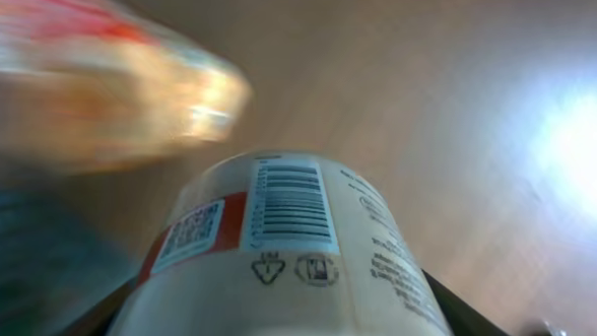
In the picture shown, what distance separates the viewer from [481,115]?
31.8 cm

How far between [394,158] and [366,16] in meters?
0.14

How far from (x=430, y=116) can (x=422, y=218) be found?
0.339 feet

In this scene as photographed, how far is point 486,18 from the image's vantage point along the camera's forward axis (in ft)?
1.01

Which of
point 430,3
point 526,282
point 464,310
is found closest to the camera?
point 464,310

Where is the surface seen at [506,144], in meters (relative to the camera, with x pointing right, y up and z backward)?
(0.197, 0.022, -0.316)

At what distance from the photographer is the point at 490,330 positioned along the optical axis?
6.3 cm

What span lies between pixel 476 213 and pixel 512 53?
15.4cm

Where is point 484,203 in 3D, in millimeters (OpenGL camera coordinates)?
(182, -35, -326)

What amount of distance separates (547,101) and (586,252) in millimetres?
145

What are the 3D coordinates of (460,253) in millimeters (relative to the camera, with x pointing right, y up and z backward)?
(162, -86, -336)

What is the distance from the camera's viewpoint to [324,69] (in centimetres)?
31.5

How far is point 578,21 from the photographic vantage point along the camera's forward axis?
29.4 cm

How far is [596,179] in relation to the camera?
1.001ft

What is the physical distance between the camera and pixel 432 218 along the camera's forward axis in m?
0.34

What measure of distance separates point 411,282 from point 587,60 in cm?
35.1

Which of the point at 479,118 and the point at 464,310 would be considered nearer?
the point at 464,310

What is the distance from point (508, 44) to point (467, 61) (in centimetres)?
3.6

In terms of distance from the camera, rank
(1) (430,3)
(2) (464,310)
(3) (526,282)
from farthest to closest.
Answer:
(3) (526,282) → (1) (430,3) → (2) (464,310)

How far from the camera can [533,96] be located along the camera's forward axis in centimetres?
30.7

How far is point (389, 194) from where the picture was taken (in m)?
0.34
